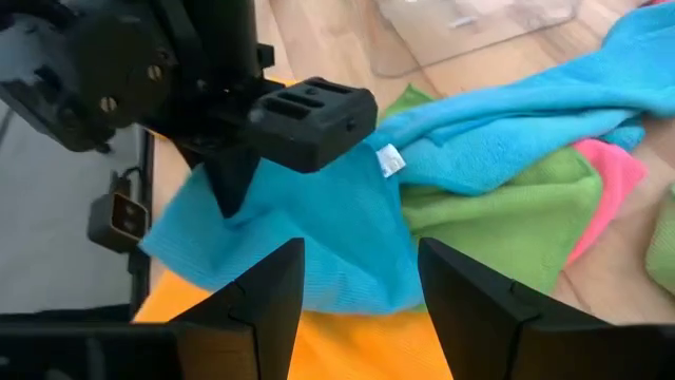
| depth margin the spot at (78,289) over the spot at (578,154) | 1151 mm |
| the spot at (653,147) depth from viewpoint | 268 mm |
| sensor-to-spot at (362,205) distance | 243 mm |
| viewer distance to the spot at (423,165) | 252 mm |
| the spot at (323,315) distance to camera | 252 mm |
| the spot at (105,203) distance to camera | 322 mm |
